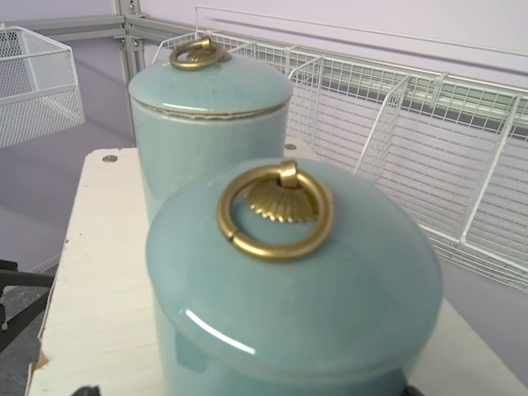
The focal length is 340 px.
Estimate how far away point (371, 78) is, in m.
0.42
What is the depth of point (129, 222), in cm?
21.6
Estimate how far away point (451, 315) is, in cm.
16.9
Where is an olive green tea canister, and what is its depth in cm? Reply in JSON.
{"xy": [208, 101], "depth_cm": 14.1}
